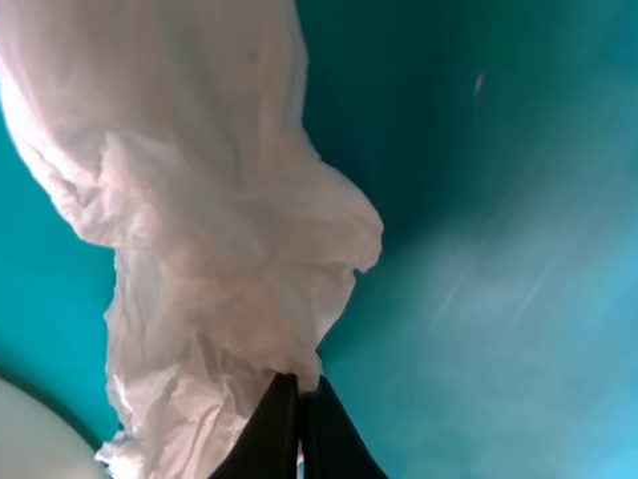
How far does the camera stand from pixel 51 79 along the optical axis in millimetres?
70

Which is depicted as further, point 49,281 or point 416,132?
point 49,281

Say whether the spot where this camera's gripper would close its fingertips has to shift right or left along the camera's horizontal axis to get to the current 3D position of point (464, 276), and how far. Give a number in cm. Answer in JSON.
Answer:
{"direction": "right", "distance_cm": 3.1}

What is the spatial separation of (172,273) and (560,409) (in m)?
0.085

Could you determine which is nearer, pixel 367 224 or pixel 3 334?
pixel 367 224

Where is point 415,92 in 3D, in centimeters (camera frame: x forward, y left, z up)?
(6.6, -1.4, 2.2)

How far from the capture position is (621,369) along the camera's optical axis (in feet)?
0.275

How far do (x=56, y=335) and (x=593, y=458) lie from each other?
13.1 centimetres

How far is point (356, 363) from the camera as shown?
0.095 meters

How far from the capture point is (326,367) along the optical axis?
98 mm

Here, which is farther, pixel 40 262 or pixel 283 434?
pixel 40 262

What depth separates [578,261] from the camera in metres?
0.074

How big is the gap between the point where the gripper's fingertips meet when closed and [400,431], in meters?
0.029

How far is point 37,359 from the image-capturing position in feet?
0.376

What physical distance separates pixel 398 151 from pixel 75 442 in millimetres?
130

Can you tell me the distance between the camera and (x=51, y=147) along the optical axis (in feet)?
0.248

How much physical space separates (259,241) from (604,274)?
60 mm

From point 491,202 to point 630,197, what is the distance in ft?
0.066

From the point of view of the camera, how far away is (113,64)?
0.069m

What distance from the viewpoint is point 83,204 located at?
0.082 meters

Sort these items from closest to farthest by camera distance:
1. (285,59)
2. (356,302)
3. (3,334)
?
1. (285,59)
2. (356,302)
3. (3,334)

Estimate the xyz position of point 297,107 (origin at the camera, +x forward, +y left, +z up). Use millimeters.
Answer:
(67, 3, 21)

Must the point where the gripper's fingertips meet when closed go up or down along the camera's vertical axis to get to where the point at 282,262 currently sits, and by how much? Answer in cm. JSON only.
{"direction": "up", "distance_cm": 2.9}

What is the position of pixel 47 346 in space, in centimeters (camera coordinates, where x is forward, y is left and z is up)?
(11.0, 7.2, -2.8)

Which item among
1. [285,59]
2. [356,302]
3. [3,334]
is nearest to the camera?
[285,59]

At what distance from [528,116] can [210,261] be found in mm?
59

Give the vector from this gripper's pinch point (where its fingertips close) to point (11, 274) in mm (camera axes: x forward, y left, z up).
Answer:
(3, 68, 26)
